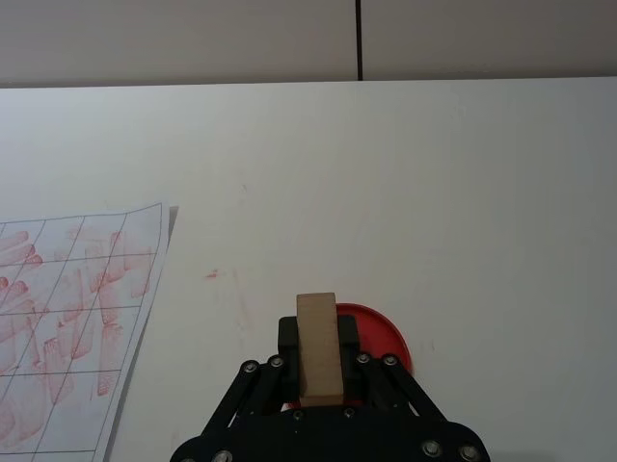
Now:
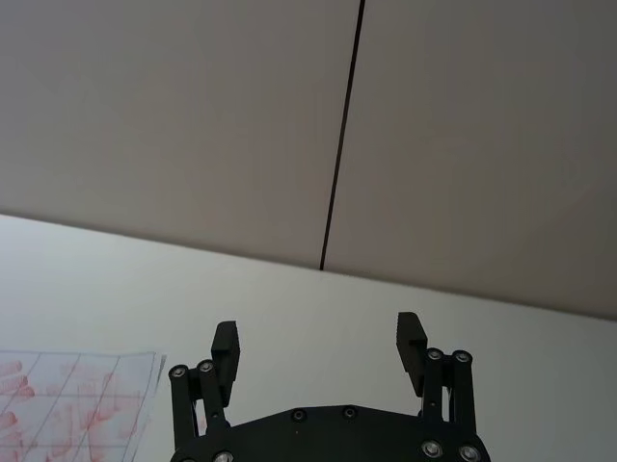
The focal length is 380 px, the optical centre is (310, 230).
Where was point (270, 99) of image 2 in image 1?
out of view
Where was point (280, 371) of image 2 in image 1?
[317, 205]
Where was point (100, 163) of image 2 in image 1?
out of view
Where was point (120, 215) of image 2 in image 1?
[114, 62]
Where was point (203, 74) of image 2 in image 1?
out of view
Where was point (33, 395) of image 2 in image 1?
[41, 262]
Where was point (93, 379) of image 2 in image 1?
[100, 240]
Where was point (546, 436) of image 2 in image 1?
out of view
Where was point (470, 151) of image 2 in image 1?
out of view
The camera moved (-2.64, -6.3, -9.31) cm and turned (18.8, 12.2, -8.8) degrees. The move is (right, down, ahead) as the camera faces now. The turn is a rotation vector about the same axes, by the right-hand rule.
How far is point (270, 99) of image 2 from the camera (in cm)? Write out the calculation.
In image 1: out of view, so can't triangulate
Depth by eye ≈ 40.3 cm
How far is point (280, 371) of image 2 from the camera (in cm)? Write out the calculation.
In image 1: (317, 205)
Lens distortion: small
Without the rotation = (317, 205) rotated by (-18.8, -12.2, 8.8) degrees = (228, 328)
Shift in x = 228 − 280 = -52 px
Pixels from centre = 228 − 310 = -82 px
Depth = (focal length × move right − pixels from centre × move ahead) ÷ shift = (380 × (-2.64) − (-82) × (-9.31)) ÷ (-52) = (-1003.2 − 763.42) ÷ (-52) = -1766.62 ÷ (-52) = 34.0 cm
